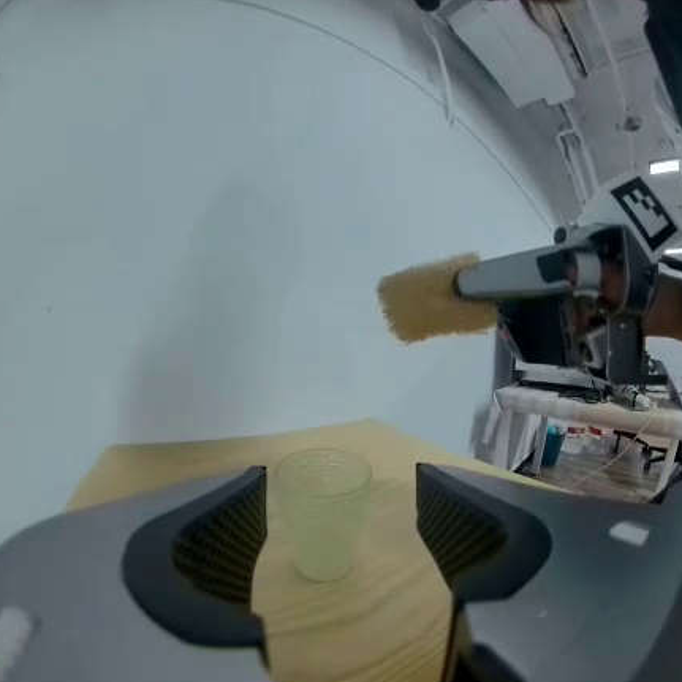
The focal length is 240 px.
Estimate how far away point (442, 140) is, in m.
0.74
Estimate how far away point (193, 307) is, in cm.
38.3
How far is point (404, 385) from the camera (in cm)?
67.5
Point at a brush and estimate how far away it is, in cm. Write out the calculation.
Pixel: (420, 301)
Endpoints: (427, 262), (445, 334)
Size in pixels = √((445 - 427)² + (334 - 262)²) = 74 px
True size ≈ 5.8 cm
Depth = focal length × true size / size in pixels = 240 × 5.8 / 74 = 18.8 cm
